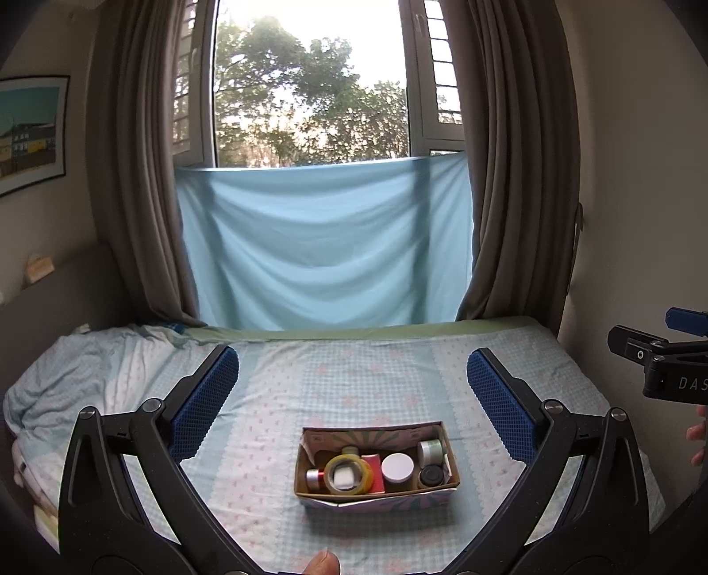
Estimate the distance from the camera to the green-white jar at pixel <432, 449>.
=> It's roughly 47.9 cm from the lens.
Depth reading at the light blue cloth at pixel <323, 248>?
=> Maybe 113.6 cm.
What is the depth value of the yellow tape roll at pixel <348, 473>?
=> Maybe 44.4 cm.
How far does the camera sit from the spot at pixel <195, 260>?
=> Looks like 117.0 cm.
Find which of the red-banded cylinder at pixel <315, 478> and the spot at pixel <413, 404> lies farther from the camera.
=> Looks like the spot at pixel <413, 404>.
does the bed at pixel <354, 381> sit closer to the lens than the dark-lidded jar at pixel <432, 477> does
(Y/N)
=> N
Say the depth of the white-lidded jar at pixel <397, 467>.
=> Maybe 46.0 cm.
